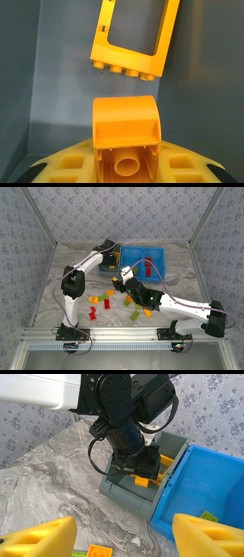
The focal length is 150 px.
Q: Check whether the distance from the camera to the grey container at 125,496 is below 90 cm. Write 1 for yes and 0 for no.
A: 1
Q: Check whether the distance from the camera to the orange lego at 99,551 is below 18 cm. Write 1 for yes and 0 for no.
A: 0
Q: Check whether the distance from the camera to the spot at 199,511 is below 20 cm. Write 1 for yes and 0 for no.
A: 0
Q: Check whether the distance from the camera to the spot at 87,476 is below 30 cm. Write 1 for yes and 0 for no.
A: 0
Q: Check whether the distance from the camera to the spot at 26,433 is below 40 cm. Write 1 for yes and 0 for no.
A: 0
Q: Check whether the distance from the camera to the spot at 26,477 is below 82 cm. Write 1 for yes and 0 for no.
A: 1
